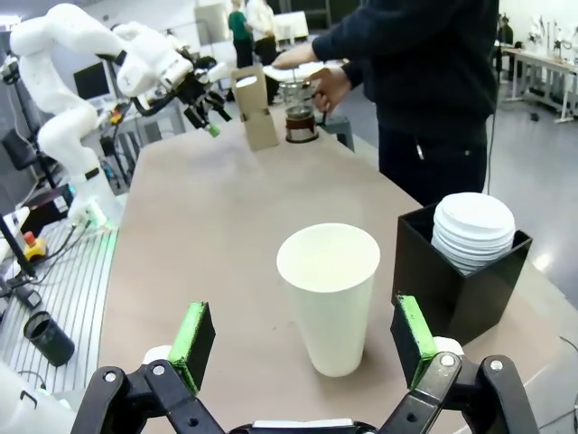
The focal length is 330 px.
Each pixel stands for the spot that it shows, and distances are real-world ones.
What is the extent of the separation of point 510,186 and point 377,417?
2.569 meters

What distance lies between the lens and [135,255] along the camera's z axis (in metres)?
0.600

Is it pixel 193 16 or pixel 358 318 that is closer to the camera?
pixel 358 318

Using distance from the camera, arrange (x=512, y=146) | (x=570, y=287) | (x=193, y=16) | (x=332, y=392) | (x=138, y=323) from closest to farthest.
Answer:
(x=332, y=392) → (x=138, y=323) → (x=570, y=287) → (x=512, y=146) → (x=193, y=16)

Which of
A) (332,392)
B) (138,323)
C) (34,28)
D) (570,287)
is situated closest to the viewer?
(332,392)

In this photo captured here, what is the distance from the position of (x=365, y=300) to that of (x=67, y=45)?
936mm

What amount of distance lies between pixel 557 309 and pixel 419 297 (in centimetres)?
154.6

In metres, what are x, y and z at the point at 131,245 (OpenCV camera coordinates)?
(-0.325, 0.044, 0.632)

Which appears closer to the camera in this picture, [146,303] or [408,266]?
[408,266]

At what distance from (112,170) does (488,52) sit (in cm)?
264.0

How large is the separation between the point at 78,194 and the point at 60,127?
0.249 m

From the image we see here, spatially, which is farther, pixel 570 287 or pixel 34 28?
pixel 570 287

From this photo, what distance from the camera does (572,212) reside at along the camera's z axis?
180.5 cm

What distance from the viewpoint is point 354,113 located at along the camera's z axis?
12.977 feet

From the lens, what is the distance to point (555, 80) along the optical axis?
3.555m

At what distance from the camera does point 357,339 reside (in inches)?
11.93

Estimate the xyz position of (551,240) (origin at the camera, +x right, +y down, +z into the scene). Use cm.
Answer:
(170.3, 10.4, 165.5)

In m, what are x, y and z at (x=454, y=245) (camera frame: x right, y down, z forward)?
(0.164, 0.021, 0.298)

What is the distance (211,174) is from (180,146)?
0.312m

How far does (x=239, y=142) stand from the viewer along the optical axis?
1001 mm

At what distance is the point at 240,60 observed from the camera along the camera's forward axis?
467.5 cm

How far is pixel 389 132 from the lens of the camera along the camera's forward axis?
2.434 ft

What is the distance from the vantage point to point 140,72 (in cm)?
70.8
